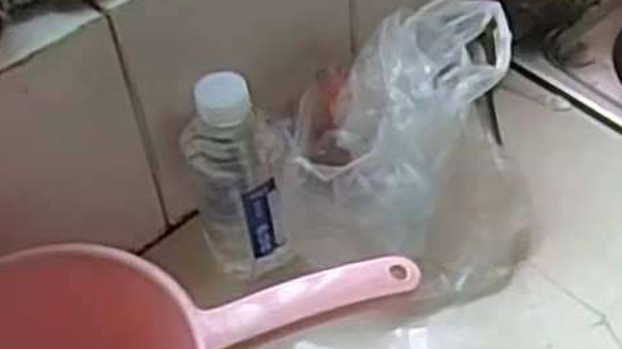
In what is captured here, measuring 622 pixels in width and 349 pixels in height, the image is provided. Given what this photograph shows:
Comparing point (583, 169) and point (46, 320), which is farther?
point (583, 169)

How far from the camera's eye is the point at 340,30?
2.149ft

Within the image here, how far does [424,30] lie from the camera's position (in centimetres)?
60.3

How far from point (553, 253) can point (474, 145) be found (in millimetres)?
102

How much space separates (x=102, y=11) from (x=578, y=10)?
37.9cm

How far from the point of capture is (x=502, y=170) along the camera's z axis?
2.187ft

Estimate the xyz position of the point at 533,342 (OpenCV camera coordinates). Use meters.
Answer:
(0.139, 0.106, 0.596)

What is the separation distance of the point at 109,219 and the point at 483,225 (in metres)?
0.24

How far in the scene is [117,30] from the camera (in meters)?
0.54

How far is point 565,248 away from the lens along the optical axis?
0.64m

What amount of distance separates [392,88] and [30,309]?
24.3 cm

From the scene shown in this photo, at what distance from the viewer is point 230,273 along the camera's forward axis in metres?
0.64

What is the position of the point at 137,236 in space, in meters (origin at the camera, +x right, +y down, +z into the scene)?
(-0.113, 0.040, 0.654)

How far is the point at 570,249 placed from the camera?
2.090 feet

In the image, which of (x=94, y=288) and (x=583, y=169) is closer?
(x=94, y=288)

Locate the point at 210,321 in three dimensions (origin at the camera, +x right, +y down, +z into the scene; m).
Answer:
(-0.052, 0.077, 0.515)

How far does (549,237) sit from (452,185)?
0.08 meters

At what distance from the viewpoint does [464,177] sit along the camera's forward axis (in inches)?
26.51

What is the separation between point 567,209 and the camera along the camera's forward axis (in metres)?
0.65

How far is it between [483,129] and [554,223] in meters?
0.09
